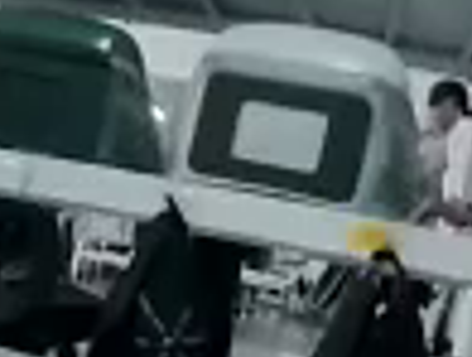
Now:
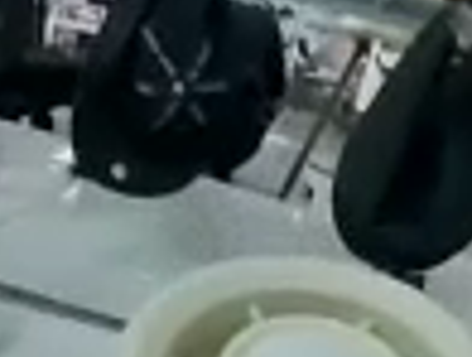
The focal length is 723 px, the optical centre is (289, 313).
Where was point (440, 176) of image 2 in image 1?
out of view
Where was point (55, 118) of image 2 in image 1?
[76, 352]
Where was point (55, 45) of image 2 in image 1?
[77, 281]
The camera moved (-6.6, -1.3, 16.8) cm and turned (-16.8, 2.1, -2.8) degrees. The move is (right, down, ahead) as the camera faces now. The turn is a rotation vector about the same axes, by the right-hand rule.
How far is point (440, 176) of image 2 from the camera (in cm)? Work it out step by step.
In image 1: out of view, so can't triangulate
Depth by eye ~ 62.9 cm
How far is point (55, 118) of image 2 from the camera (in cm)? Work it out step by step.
In image 1: (76, 352)
Lens distortion: too large to triangulate
Depth by eye ~ 169.3 cm
